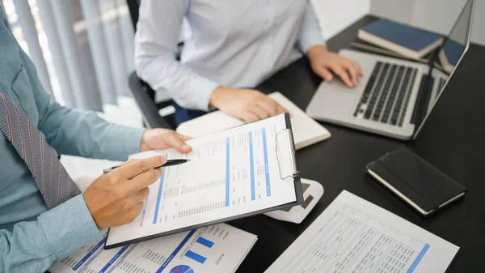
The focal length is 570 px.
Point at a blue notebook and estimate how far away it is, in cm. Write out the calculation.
Position in the image: (400, 38)
Edge pixels: (359, 30), (439, 45)
Size in pixels = √((439 - 359)² + (45 - 30)²) = 81 px
Actual size ≈ 17.4 cm
Distance from the camera = focal length · actual size / size in pixels = 570 · 17.4 / 81 = 122.4 cm
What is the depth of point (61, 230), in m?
0.744
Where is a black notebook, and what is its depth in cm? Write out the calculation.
Position in the image: (415, 181)
Edge pixels: (371, 162), (456, 199)
Size in pixels = √((456 - 371)² + (199 - 162)²) = 93 px
Actual size ≈ 13.8 cm
Distance from the camera = focal length · actual size / size in pixels = 570 · 13.8 / 93 = 84.6 cm
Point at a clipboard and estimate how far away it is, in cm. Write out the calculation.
Position in the image: (284, 173)
Edge pixels: (104, 248), (295, 159)
Size in pixels = √((295 - 104)² + (248 - 159)²) = 211 px
Actual size ≈ 28.2 cm
Distance from the camera = focal length · actual size / size in pixels = 570 · 28.2 / 211 = 76.2 cm
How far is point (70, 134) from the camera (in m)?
0.943
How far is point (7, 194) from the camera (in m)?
0.754
